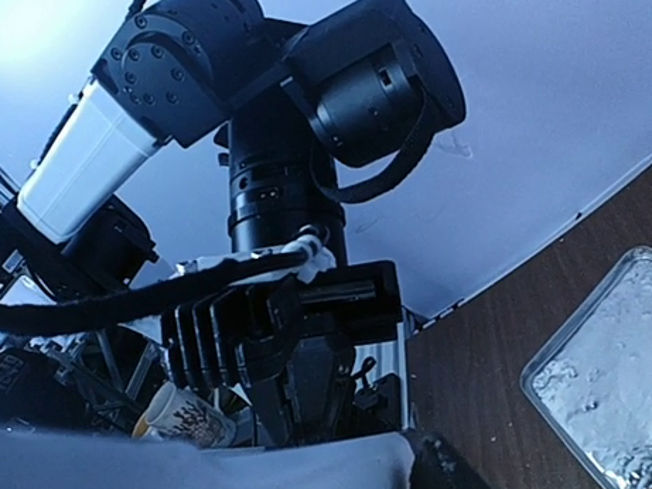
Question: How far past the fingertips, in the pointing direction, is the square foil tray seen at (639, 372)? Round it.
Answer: about 17 centimetres

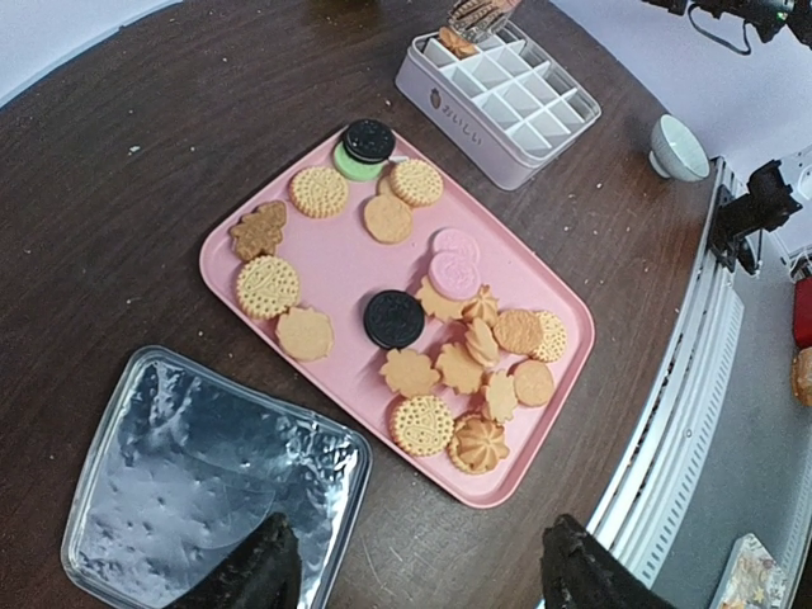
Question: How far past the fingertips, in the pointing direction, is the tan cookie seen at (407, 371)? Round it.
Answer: about 20 centimetres

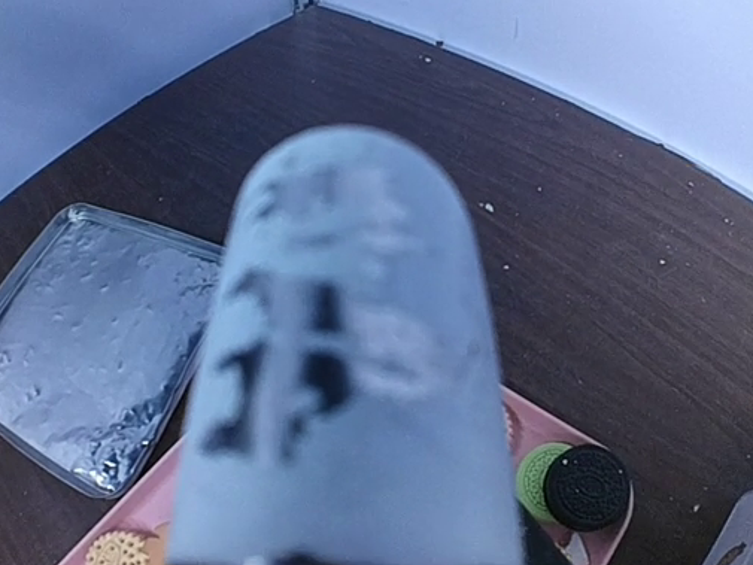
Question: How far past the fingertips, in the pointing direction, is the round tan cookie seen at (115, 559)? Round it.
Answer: about 6 centimetres

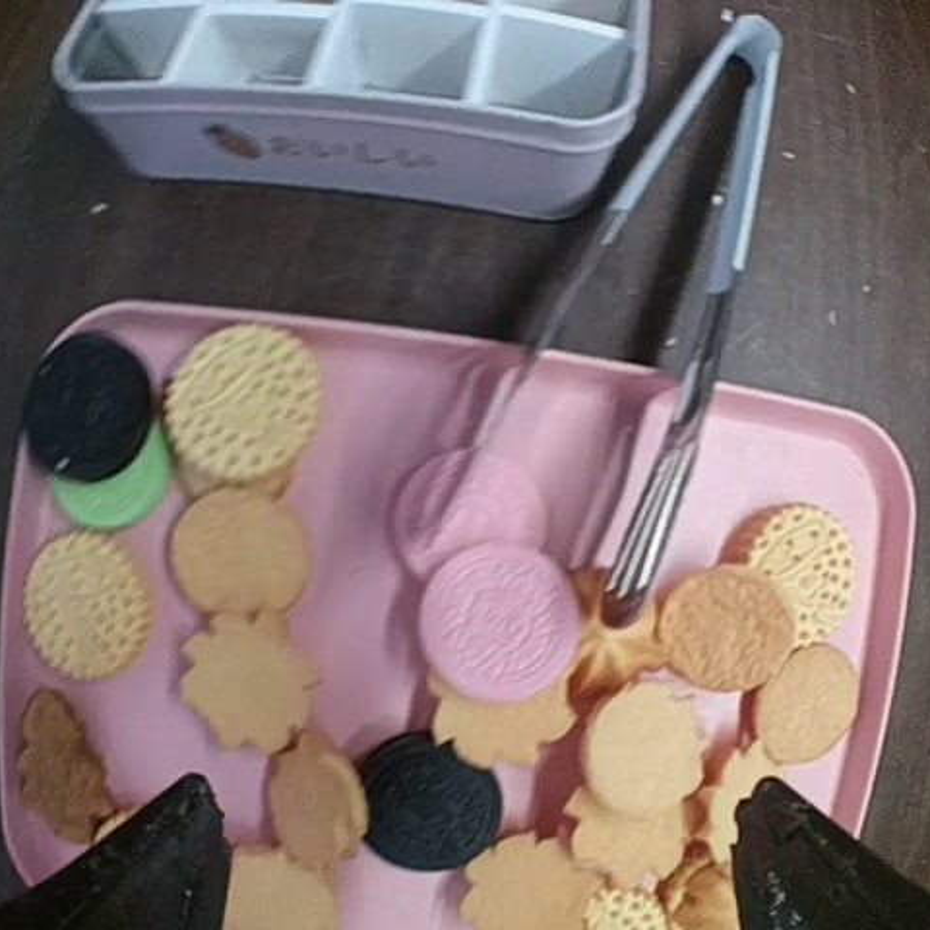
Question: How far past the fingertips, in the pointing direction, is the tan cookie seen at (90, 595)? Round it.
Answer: about 8 centimetres

